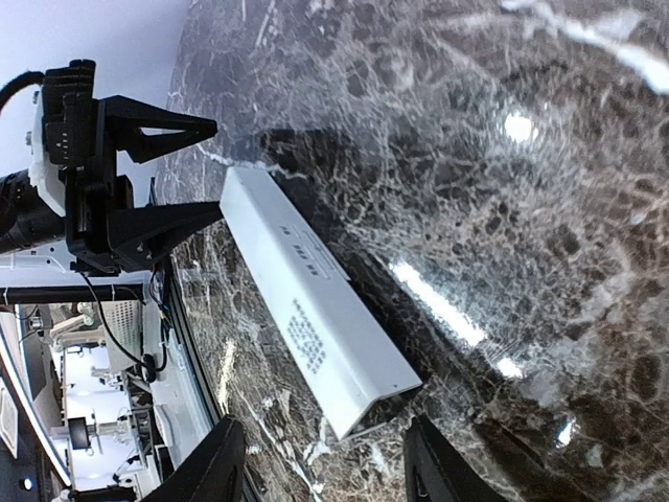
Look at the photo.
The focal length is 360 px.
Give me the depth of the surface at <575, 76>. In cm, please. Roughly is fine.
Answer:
about 7 centimeters
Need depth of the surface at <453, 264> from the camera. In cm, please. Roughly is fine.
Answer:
about 10 centimeters
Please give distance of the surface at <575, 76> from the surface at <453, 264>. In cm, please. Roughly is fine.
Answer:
about 6 centimeters
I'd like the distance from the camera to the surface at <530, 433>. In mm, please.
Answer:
about 79 millimeters
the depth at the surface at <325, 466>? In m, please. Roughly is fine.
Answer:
about 0.16 meters
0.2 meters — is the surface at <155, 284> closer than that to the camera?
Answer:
nope
